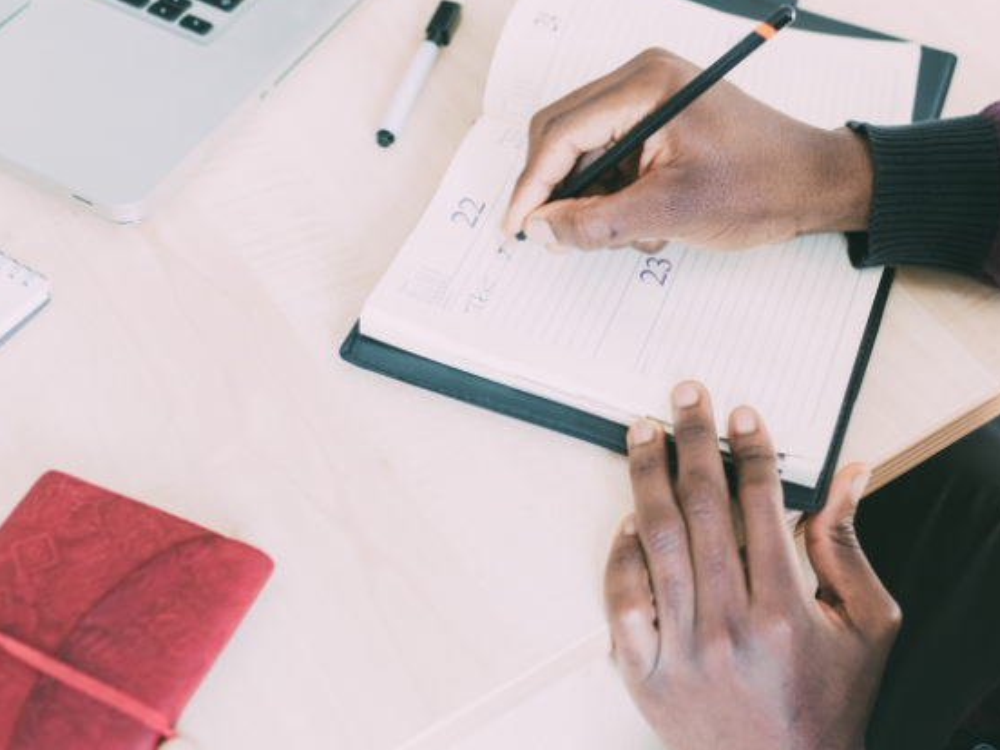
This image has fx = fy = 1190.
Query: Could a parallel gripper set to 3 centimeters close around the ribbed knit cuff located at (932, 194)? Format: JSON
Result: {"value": false}
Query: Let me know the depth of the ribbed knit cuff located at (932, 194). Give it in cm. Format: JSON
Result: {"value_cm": 46.2}
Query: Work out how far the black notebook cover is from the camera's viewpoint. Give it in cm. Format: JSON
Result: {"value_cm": 41.9}
